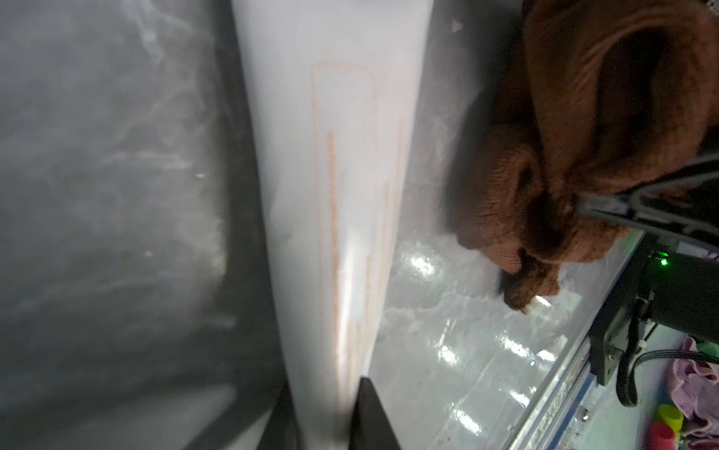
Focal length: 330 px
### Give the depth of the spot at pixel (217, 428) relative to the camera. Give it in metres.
0.088

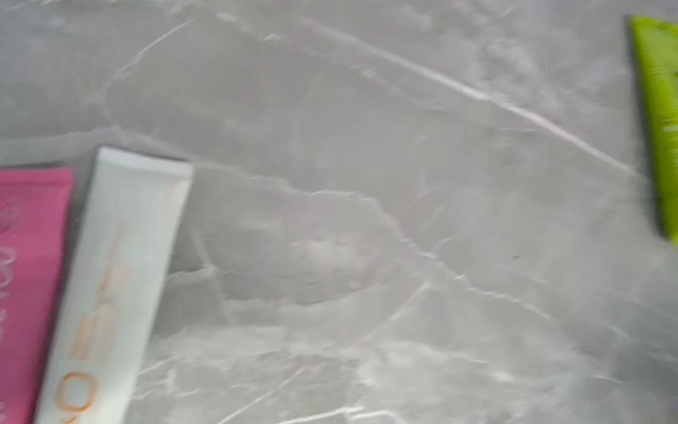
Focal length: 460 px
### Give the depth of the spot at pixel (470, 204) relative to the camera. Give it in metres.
0.279

